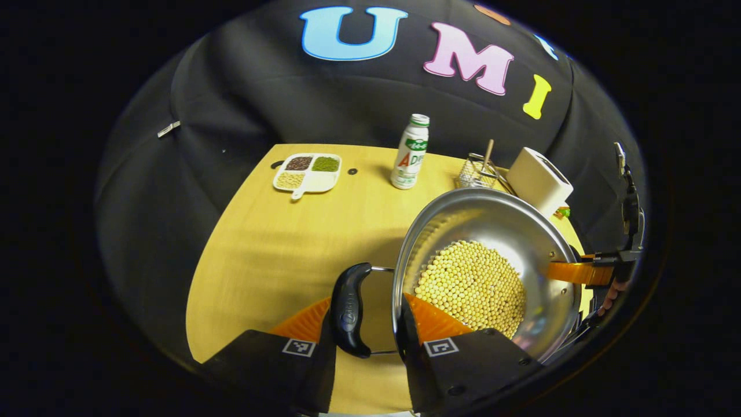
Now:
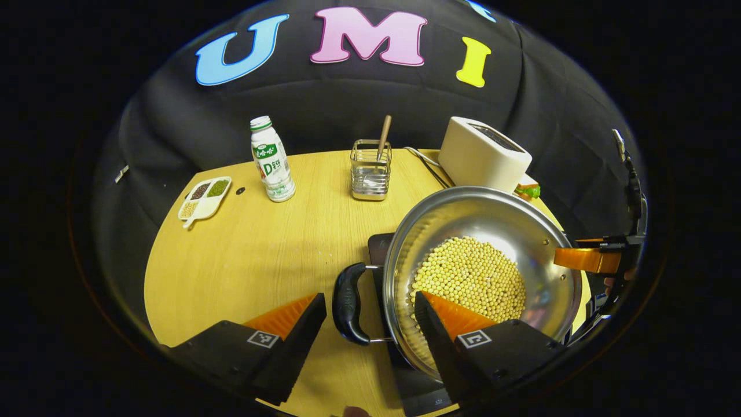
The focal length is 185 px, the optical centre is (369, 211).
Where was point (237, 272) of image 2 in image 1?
[381, 249]
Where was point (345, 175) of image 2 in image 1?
[448, 177]
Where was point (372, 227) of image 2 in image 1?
hidden
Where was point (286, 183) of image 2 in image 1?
[416, 174]
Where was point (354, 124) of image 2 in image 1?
[443, 133]
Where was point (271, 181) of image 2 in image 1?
[409, 170]
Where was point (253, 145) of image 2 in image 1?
[411, 136]
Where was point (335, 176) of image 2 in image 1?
[440, 176]
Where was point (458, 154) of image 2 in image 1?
[524, 177]
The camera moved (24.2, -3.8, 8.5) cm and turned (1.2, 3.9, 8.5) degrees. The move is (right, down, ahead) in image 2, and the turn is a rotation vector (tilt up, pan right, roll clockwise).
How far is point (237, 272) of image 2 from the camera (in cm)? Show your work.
Match in image 1: (381, 249)
Lens distortion: too large to triangulate
Depth ≈ 24.6 cm
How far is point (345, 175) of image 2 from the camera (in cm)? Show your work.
Match in image 1: (448, 177)
Lens distortion: too large to triangulate
Depth ≈ 45.4 cm
